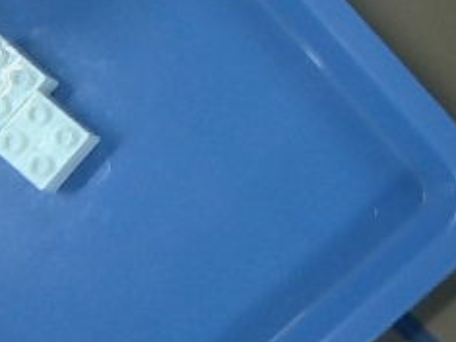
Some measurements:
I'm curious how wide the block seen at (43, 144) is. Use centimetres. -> roughly 3.5 centimetres
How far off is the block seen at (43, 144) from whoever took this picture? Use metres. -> About 0.395 metres from the camera.
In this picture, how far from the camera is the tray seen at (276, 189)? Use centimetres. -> It's 40.8 centimetres away.
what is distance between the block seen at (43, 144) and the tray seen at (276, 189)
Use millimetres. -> It's about 104 millimetres.
